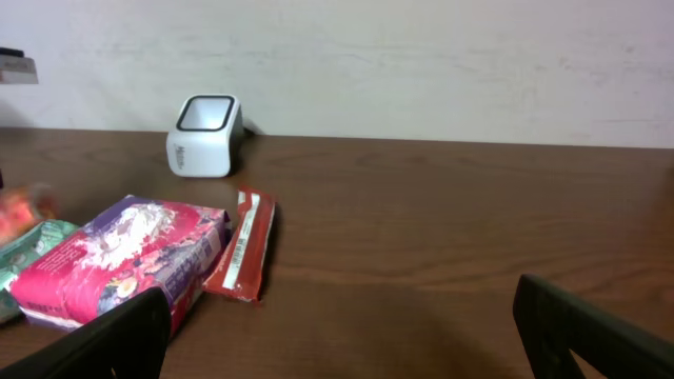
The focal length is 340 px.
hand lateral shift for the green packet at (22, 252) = 10.3 inches to the left
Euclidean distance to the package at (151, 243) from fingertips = 9.5 inches
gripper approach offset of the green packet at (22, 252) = 6.4 inches
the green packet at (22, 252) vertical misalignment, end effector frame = 3.8 inches down
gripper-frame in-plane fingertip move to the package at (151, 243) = 6.0 inches to the left; 3.4 inches down
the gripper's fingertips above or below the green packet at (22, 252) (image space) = below
